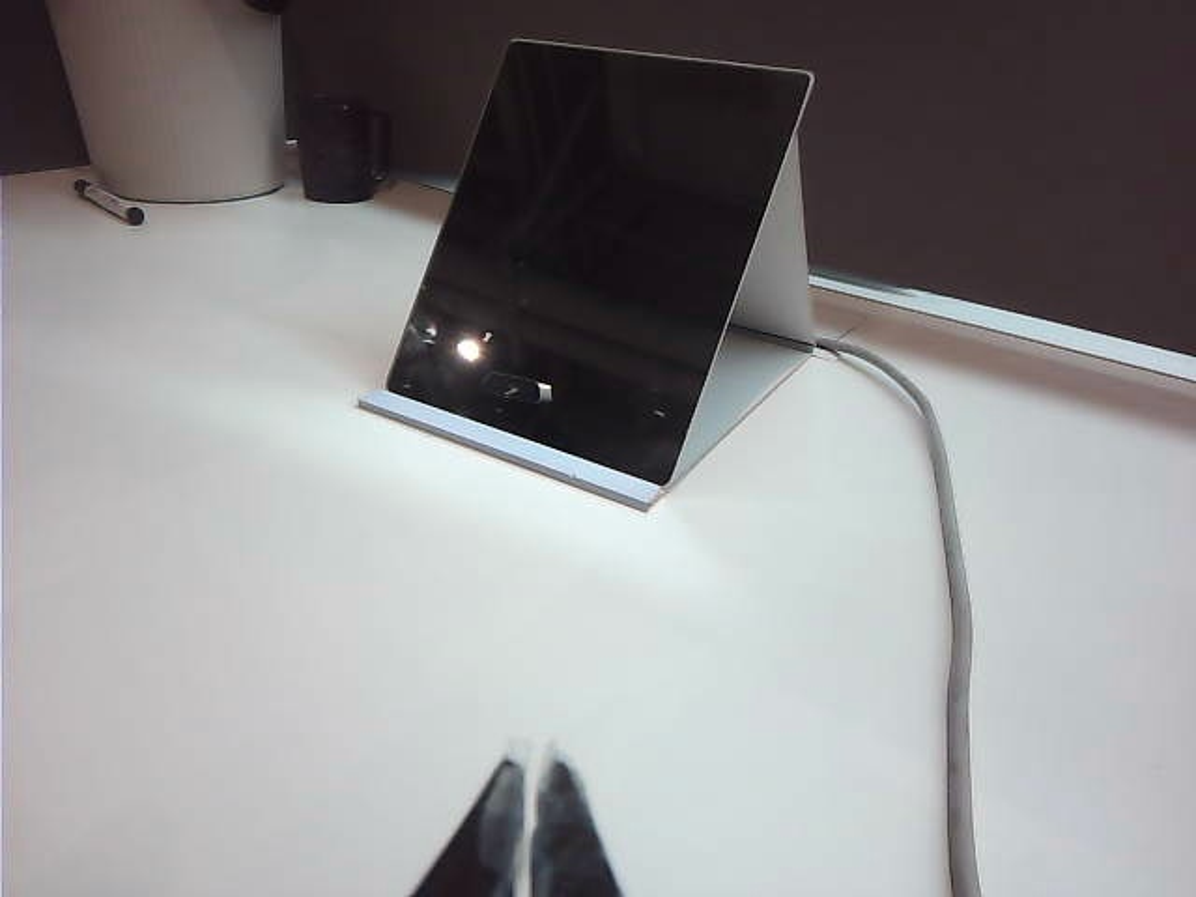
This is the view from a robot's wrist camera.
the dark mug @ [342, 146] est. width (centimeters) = 8.9
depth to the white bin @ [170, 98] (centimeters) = 79.2
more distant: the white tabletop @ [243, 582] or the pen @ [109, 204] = pen
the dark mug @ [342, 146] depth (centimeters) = 88.2
